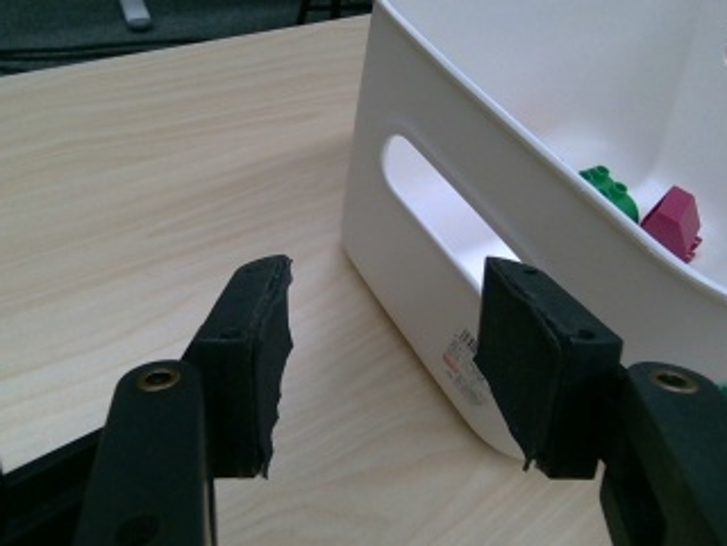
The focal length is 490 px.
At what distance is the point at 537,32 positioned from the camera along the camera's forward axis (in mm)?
270

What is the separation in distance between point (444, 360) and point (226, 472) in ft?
0.51

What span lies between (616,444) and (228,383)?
5.8 cm

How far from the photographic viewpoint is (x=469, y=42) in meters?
0.24

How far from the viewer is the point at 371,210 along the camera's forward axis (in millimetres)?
227

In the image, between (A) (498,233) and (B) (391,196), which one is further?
(B) (391,196)

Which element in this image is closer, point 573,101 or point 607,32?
point 607,32

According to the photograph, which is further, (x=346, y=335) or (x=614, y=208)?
(x=346, y=335)

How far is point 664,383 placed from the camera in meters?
0.07

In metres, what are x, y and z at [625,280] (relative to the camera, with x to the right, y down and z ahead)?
(0.066, 0.002, 0.126)

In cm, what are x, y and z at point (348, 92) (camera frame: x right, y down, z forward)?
(-1.2, -13.8, 37.7)

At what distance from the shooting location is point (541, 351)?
8.0cm

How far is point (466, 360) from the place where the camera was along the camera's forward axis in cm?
20.5

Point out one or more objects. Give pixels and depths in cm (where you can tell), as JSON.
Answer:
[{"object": "desk", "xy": [92, 171], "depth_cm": 29.4}, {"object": "green brick", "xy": [609, 189]}]

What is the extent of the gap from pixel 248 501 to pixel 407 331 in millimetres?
104

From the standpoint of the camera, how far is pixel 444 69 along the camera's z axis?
0.486 feet

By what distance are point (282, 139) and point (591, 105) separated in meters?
0.22

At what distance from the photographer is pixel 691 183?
34.5 centimetres
